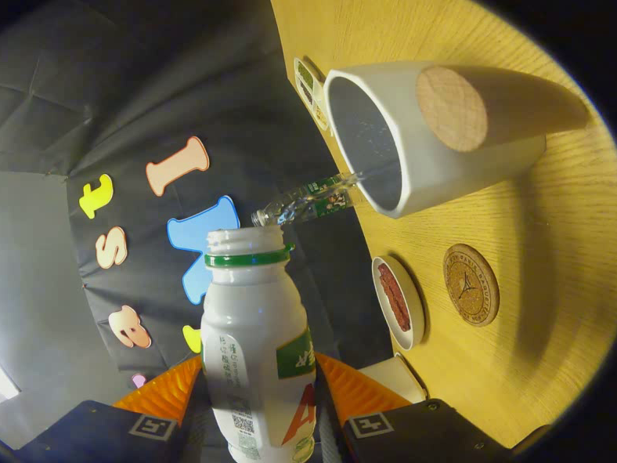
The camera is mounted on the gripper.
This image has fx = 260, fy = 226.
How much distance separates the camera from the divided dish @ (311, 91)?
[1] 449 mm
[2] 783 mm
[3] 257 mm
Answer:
[1]
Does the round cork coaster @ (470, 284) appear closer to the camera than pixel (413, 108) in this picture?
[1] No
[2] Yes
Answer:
[1]
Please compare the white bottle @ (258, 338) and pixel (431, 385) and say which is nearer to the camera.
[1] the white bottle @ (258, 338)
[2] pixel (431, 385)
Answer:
[1]
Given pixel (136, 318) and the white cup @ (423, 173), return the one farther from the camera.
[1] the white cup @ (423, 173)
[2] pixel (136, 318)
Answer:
[2]
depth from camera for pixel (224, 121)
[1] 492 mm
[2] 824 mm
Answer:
[2]
